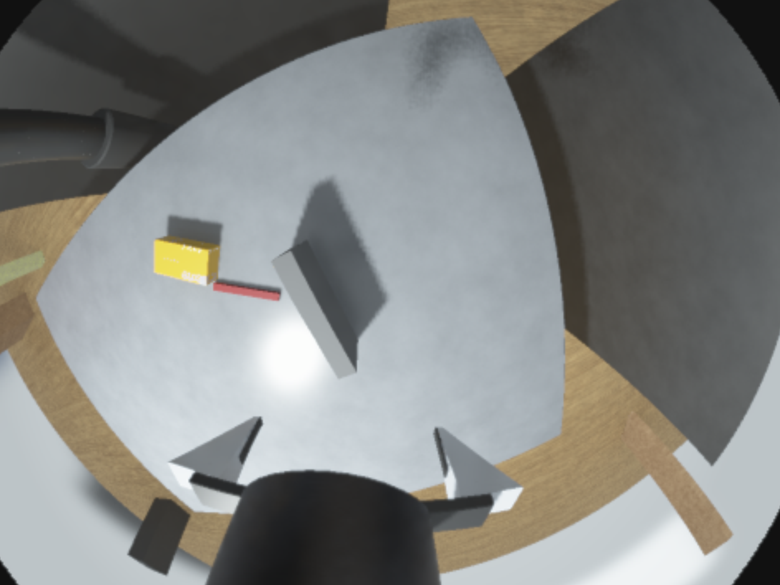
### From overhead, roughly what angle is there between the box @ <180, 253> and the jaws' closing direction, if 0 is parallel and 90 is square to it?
12°

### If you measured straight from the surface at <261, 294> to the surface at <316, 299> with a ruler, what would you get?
0.10 meters

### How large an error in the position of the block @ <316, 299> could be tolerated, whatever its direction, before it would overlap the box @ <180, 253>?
0.09 meters

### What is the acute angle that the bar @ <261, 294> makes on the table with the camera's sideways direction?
11°

